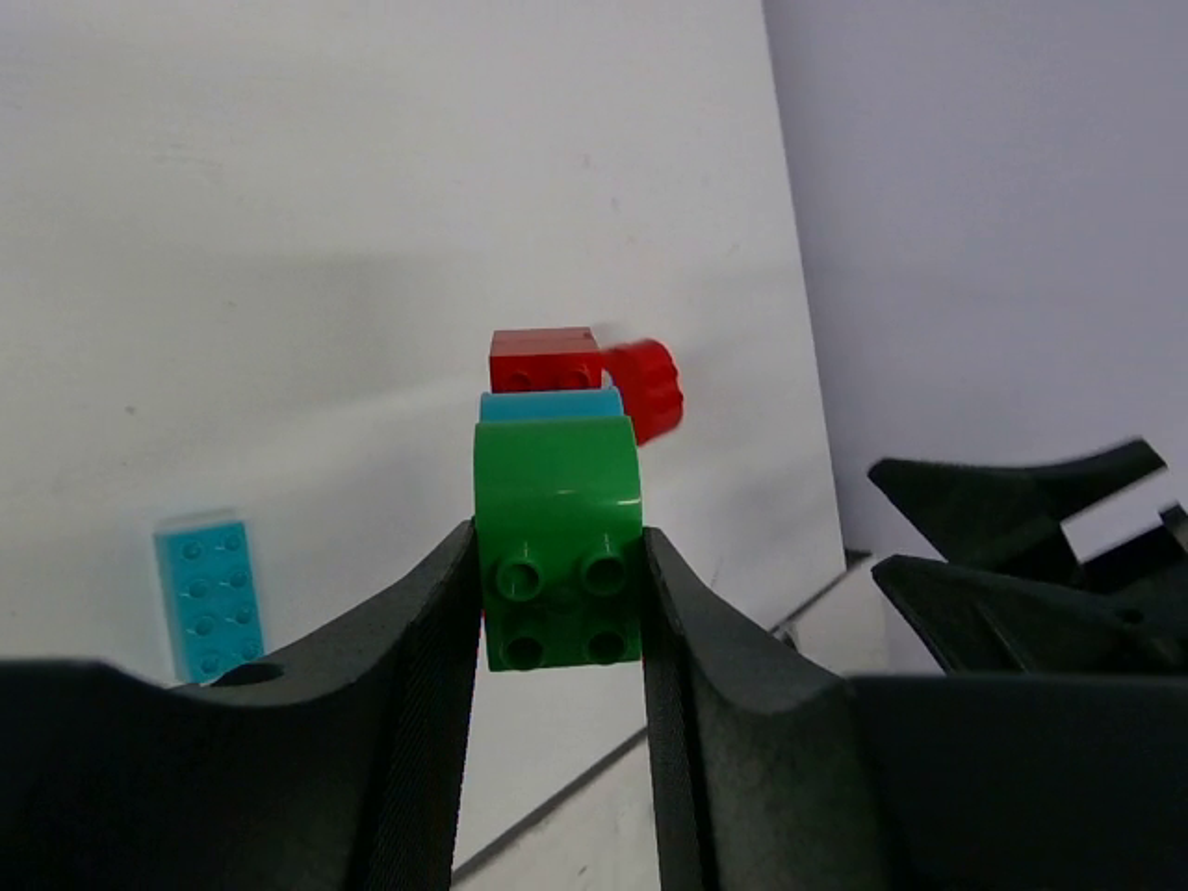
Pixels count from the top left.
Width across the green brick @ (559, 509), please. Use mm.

Around 30 millimeters across.

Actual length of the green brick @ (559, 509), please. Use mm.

It's about 47 millimeters long.

